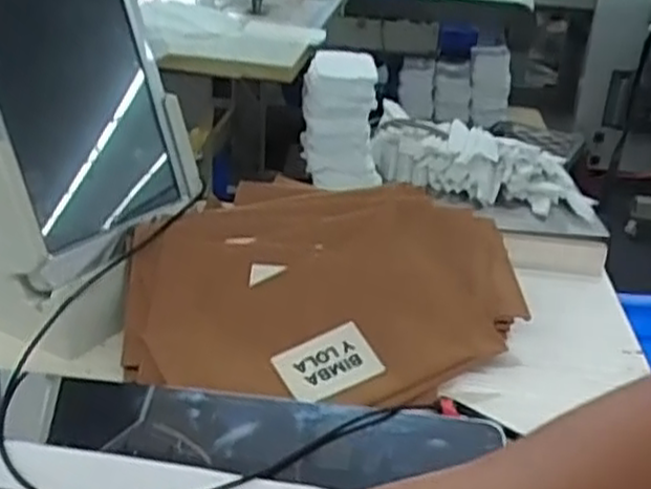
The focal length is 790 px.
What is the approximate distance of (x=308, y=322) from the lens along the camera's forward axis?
0.502 meters

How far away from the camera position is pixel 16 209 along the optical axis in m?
0.478

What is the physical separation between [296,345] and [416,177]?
131.2 centimetres

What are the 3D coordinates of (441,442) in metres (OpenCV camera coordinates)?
(0.062, 0.105, 0.415)

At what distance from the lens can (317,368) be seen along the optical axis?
18.98 inches

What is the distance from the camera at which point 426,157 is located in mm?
1757

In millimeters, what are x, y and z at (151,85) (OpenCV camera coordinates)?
(-125, -114, 572)

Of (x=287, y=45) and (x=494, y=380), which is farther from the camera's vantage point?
(x=287, y=45)

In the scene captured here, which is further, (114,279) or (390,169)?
(390,169)

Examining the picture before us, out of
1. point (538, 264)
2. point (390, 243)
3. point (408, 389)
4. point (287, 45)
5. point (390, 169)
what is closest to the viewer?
point (408, 389)

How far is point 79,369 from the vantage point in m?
0.495

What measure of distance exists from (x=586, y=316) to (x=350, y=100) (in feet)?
3.599

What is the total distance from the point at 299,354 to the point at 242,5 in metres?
2.016

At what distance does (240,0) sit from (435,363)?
206.7 cm

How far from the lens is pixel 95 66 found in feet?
1.857

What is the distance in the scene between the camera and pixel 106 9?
556 millimetres

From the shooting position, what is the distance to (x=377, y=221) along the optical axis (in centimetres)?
54.1

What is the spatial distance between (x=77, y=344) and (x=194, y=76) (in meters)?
1.418

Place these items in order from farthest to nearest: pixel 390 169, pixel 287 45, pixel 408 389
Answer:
1. pixel 287 45
2. pixel 390 169
3. pixel 408 389

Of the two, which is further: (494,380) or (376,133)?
(376,133)

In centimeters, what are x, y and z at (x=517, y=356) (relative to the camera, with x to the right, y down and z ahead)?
(13.1, 7.6, 53.3)

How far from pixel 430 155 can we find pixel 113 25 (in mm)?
1255

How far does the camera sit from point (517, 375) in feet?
1.692
